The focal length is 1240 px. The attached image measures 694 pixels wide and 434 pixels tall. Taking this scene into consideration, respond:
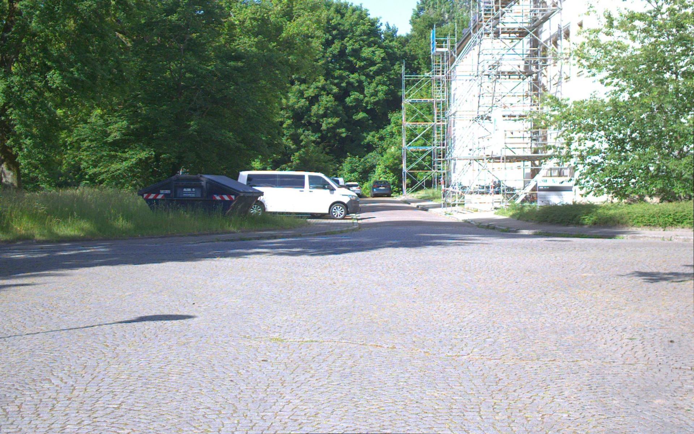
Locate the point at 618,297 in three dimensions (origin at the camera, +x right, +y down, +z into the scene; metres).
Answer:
(3.35, 1.04, 15.15)

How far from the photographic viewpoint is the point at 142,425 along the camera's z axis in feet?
25.0

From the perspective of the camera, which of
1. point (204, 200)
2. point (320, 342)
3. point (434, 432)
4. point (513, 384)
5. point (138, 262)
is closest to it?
point (434, 432)

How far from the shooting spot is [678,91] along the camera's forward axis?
37755 mm

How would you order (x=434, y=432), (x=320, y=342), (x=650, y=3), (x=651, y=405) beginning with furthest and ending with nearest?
(x=650, y=3) → (x=320, y=342) → (x=651, y=405) → (x=434, y=432)

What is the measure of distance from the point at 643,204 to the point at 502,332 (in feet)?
83.4

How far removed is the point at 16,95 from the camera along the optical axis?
50.4m

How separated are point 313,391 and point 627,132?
31.1 m

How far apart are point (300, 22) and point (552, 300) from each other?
65.1 meters

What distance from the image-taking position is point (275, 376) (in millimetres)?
9319

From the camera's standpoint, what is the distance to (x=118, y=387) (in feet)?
29.4

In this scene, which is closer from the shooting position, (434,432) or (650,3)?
(434,432)

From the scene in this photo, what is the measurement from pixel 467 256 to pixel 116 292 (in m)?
7.80

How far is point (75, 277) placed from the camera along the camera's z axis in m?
19.1

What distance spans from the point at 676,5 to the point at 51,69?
30.0 meters

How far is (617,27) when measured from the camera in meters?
41.2

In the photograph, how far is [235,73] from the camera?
66.4m

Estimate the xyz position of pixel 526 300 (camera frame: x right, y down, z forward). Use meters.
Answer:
(2.18, 1.04, 14.83)

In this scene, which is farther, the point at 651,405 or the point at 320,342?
the point at 320,342

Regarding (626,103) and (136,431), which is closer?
(136,431)

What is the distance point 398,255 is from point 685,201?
15912mm

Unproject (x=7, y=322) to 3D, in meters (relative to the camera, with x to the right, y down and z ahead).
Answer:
(-3.58, 1.15, 13.17)

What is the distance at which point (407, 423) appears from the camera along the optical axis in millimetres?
7564
